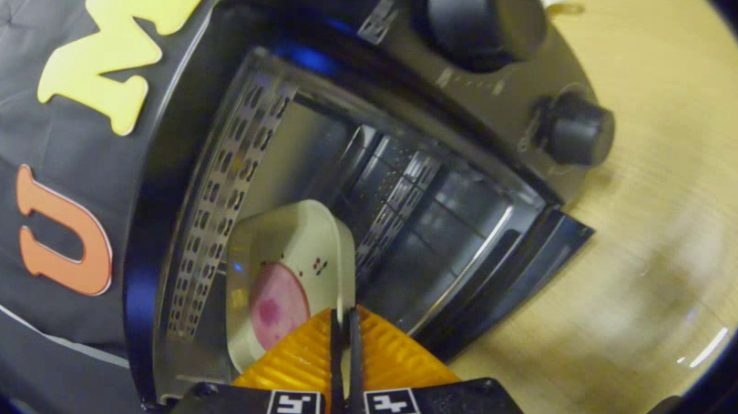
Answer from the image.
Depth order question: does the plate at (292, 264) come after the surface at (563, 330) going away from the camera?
Yep

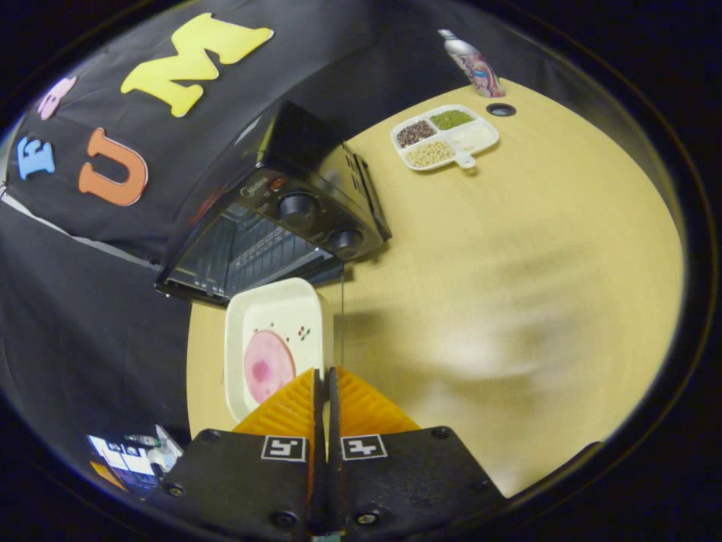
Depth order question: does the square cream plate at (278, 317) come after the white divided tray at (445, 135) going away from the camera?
Nope

